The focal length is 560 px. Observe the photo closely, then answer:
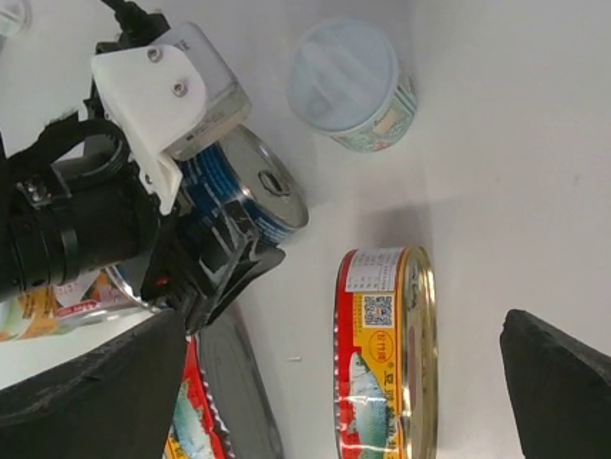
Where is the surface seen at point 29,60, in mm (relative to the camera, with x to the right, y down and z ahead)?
(-244, -149, 518)

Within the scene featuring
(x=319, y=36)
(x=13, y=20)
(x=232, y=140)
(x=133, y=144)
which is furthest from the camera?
(x=13, y=20)

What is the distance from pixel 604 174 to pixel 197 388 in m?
0.281

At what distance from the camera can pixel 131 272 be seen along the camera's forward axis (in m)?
0.309

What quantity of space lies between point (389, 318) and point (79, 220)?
0.163 m

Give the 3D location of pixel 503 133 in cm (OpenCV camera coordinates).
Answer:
(12.7, -6.1, 35.0)

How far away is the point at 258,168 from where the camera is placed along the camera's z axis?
369mm

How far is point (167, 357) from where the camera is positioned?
13.6cm

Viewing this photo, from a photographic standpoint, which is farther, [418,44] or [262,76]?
[262,76]

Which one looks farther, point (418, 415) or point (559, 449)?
point (418, 415)

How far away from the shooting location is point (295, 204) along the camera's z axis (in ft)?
1.274

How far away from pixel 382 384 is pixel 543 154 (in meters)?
0.174

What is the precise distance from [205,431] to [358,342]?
0.114 meters

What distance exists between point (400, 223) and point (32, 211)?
0.219 m

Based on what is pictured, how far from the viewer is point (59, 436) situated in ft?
0.286

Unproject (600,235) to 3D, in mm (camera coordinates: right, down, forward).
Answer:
(178, 4, 322)

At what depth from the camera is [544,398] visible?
0.110 meters

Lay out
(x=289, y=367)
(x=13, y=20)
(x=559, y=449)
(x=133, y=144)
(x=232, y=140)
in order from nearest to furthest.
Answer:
(x=559, y=449), (x=133, y=144), (x=232, y=140), (x=289, y=367), (x=13, y=20)

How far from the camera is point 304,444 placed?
388 millimetres

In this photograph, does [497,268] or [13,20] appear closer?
[497,268]

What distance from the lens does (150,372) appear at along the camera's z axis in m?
0.125

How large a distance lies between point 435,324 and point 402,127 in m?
0.129

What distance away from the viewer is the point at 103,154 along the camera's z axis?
0.928 ft
